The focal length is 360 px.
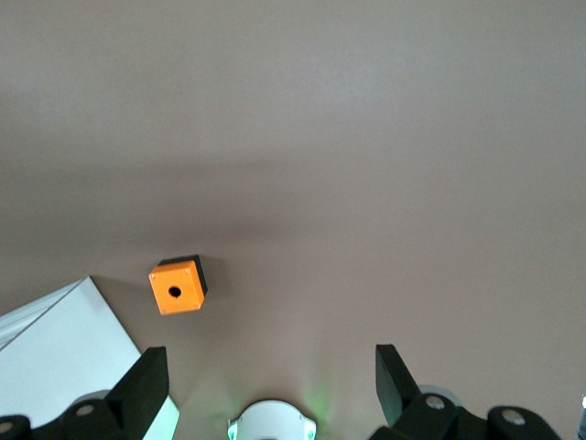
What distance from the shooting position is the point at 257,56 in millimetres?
552

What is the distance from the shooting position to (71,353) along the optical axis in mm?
544

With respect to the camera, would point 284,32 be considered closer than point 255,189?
Yes

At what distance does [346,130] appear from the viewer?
587 mm

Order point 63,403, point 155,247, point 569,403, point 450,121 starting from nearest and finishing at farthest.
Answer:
point 63,403 < point 450,121 < point 155,247 < point 569,403

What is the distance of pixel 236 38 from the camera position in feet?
1.785

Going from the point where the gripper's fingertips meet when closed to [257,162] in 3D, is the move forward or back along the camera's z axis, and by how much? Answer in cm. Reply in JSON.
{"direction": "forward", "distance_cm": 43.8}

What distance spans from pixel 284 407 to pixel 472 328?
415 millimetres

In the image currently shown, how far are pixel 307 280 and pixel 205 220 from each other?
0.715ft

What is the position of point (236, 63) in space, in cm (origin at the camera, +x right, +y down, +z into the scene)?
(-9.2, -24.8, 55.5)

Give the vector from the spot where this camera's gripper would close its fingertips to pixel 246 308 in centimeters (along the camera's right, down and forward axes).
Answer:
(-8.3, 10.8, 52.2)

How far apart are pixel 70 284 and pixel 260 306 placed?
35.9cm

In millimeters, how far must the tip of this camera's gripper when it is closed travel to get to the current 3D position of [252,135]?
474

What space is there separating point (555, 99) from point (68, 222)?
2.815ft

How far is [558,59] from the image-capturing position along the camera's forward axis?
0.557 m

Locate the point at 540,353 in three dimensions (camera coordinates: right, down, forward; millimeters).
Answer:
(506, 272, 723)

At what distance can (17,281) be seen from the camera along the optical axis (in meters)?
0.662

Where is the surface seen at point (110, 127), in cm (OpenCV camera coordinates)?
(-30.6, -15.5, 58.2)

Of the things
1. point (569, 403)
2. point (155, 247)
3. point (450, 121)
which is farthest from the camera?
point (569, 403)

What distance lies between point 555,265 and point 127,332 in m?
0.836

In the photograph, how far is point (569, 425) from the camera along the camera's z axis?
778 millimetres

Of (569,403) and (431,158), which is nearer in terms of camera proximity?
(431,158)

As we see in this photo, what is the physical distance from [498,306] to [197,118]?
0.661m

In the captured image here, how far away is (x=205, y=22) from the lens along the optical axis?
537 millimetres

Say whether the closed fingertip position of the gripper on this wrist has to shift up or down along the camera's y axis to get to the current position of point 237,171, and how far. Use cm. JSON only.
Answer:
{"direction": "up", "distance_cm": 14.4}

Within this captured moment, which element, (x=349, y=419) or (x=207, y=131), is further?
(x=349, y=419)

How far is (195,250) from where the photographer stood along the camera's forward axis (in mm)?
648
